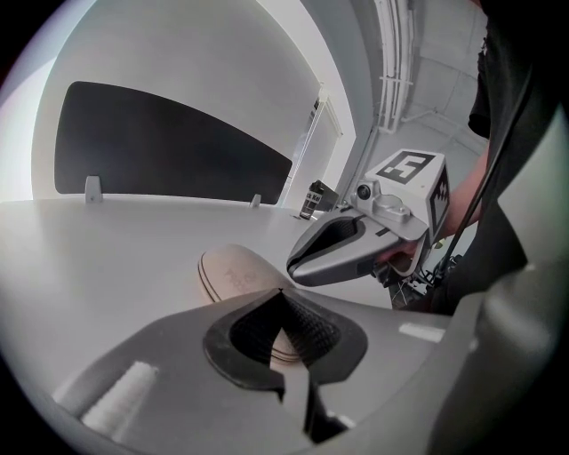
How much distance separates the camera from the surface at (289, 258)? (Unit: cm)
13.5
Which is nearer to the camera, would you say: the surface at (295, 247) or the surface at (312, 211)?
surface at (295, 247)
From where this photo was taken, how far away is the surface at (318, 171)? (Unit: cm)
145.2
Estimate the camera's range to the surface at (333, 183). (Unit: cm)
159.3
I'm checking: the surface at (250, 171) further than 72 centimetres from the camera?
No
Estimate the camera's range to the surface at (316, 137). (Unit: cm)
108.2
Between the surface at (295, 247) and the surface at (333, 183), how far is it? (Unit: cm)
167.7
